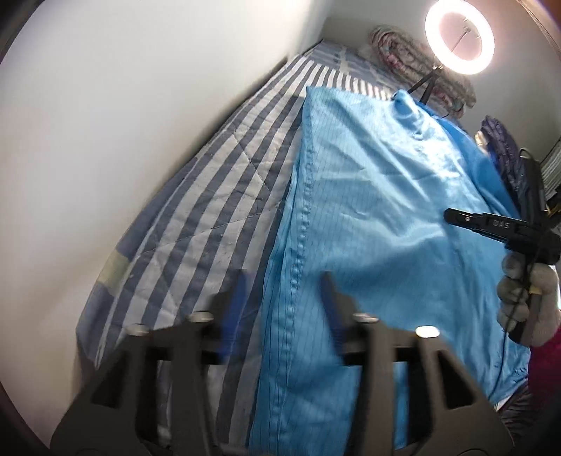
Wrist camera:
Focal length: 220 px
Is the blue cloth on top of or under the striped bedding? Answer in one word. On
Compare the depth of the surface at (191, 136) and the surface at (359, 90); which is closer to the camera? The surface at (191, 136).
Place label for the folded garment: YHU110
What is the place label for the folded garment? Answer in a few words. YHU110
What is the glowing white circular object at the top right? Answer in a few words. a ring light
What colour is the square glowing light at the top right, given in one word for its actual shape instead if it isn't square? Round
Along the optical axis, what's the offset from the white wall at (122, 116) to the blue-and-white striped bedspread at (217, 196)? Approx. 66 millimetres.
Would you say the surface at (295, 280) sits under 400 millimetres away from the camera? (yes/no) Yes.
What's the distance from my viewpoint to the large light-blue pinstriped coat at (378, 210)? Approx. 210 millimetres.
